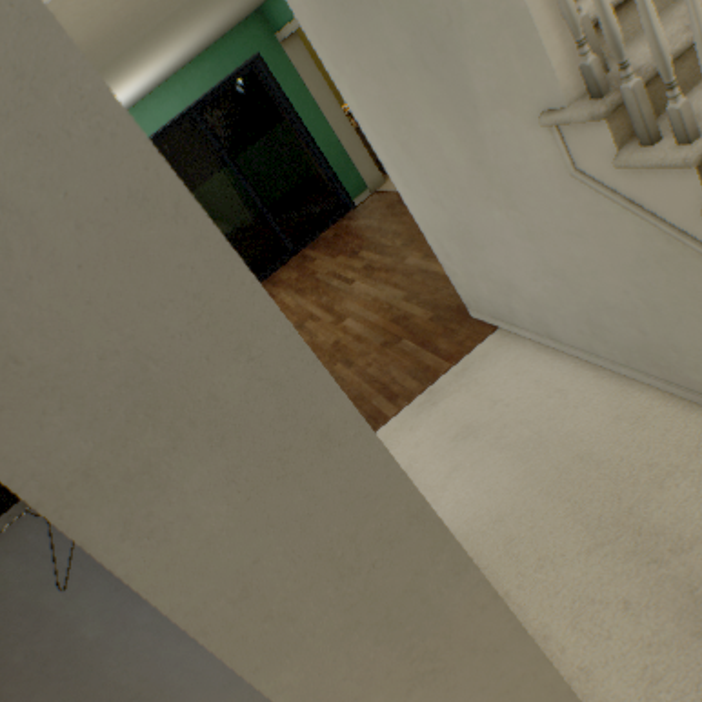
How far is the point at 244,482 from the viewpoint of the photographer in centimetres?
87

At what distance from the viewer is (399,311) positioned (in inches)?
188

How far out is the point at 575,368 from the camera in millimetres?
3188

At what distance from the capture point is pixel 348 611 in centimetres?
102

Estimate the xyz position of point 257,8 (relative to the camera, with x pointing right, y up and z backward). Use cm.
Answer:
(-103, 369, -627)

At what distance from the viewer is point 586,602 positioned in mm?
2212

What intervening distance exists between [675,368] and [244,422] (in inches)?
90.6

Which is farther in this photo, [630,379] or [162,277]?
[630,379]

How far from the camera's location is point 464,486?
2.97 meters

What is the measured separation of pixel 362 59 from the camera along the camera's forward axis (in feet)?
9.47

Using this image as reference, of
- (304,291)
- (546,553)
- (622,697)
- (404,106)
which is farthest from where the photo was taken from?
(304,291)

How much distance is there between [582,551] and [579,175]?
57.0 inches

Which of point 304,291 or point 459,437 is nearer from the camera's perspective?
point 459,437

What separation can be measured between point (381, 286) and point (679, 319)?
3.21m

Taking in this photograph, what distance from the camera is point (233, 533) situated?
891 millimetres

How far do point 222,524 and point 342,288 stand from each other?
5.03m

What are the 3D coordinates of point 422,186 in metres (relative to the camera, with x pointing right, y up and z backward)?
(0.39, 0.92, -3.33)

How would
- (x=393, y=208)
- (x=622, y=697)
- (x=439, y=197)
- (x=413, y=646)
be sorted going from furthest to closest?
(x=393, y=208)
(x=439, y=197)
(x=622, y=697)
(x=413, y=646)

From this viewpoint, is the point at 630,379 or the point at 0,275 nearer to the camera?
the point at 0,275

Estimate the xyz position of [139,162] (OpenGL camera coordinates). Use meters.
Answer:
(-0.26, 0.23, -0.70)

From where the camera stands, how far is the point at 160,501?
0.83 meters

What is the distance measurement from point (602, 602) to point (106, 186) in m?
2.22

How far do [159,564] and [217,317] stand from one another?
0.39 meters
